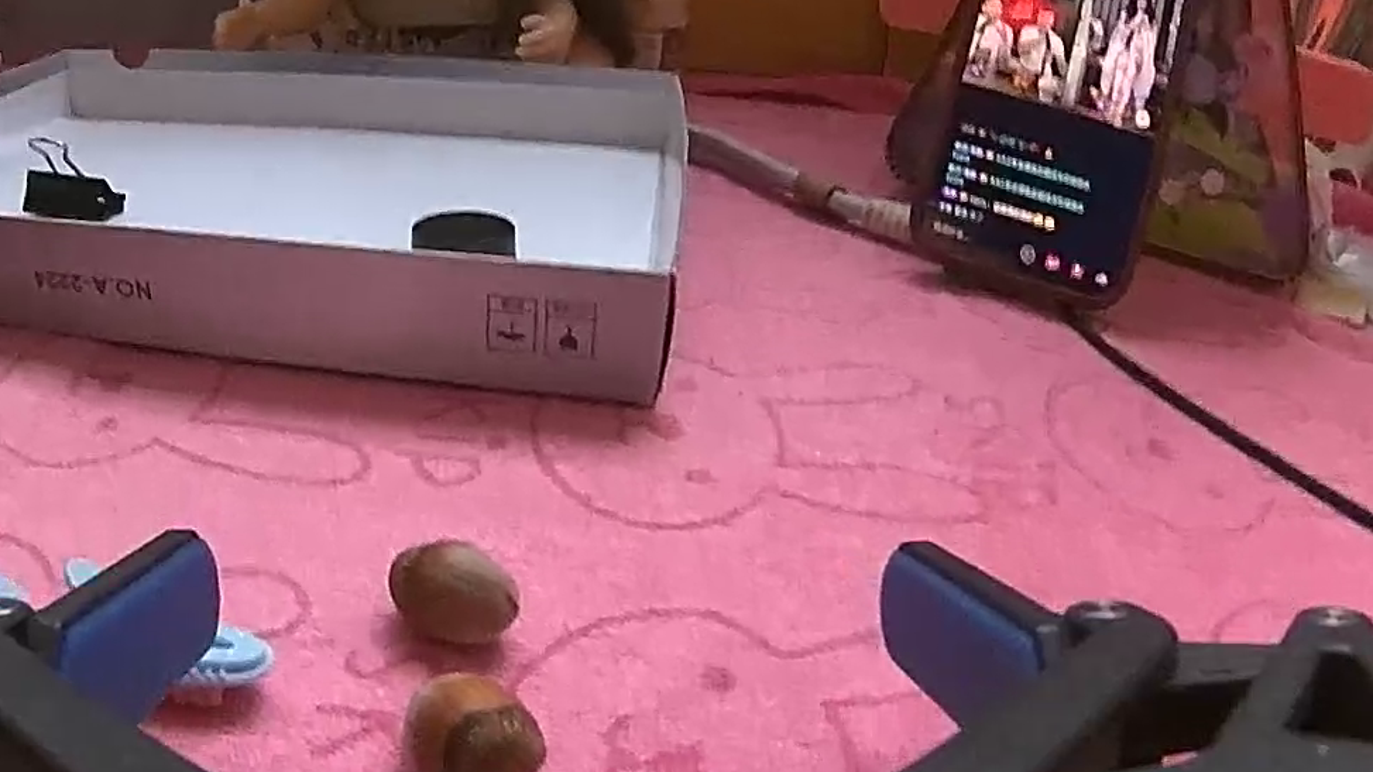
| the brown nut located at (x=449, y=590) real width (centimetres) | 2.3 |
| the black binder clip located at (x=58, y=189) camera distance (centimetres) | 34.5 |
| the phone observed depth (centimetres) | 33.2 |
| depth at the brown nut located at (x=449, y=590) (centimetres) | 17.6 |
